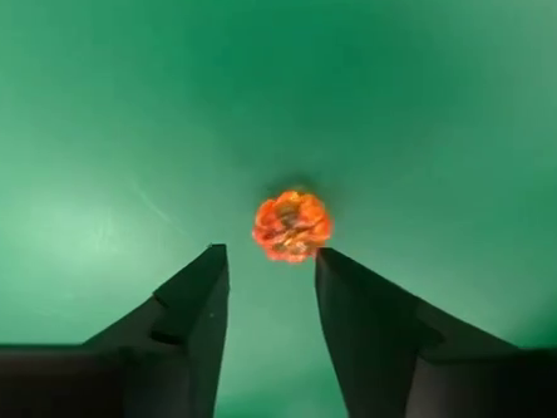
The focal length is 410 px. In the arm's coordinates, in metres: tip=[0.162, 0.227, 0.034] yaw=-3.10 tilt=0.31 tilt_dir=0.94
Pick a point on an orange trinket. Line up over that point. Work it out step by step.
Orange trinket: at (291, 225)
Where the gripper would land: (275, 255)
Offset right in the image ≈ 0.003 m
Offset up in the image ≈ 0.009 m
Image right, in the arm's axes = (cos(yaw), sin(yaw)) = (cos(-3.10), sin(-3.10)) = (-0.999, -0.042)
Image up, in the arm's axes = (-sin(yaw), cos(yaw)) = (0.042, -0.999)
Move = offset right × image right + offset up × image up = 0.003 × (-0.999, -0.042) + 0.009 × (0.042, -0.999) = (-0.003, -0.009) m
Target = tip + move = (0.162, 0.227) + (-0.003, -0.009) = (0.159, 0.218) m
Length of the move = √((-0.003)² + (-0.009)²) = 0.009 m
Lined up before moving (within 0.02 m)? 0.009 < 0.02, so yes
